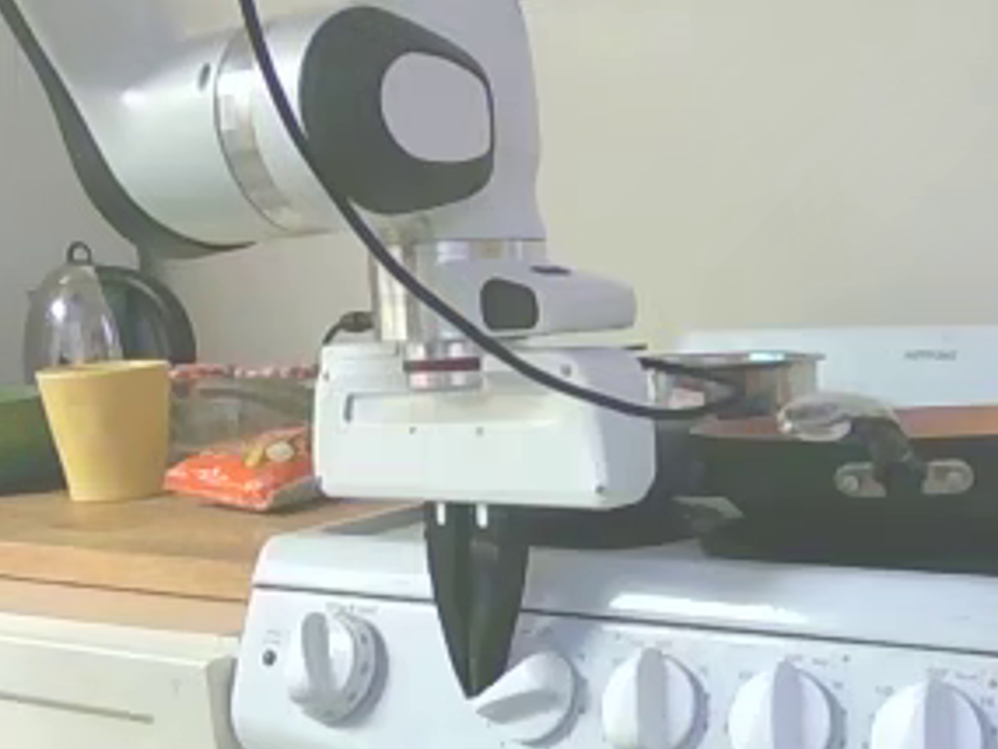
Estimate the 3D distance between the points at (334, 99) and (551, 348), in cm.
14.2
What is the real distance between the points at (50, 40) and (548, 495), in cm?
28.3
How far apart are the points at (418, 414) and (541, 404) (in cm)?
7.9
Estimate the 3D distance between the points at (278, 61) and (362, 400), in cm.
20.4
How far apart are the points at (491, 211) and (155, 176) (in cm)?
14.5
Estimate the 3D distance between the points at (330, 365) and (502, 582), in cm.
14.6
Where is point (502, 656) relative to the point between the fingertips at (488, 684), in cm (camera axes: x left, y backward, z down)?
-0.8, 0.6, -1.5
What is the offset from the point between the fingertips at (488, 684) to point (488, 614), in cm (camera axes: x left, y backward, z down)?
-0.3, 2.0, -3.8
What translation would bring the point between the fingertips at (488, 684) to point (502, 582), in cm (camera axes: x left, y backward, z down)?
-0.9, 1.6, -5.3
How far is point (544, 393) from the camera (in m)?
0.636
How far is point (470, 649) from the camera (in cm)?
68.4
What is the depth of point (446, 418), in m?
0.669
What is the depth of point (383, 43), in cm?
55.5
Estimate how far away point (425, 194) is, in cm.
58.2
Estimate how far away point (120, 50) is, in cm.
59.2
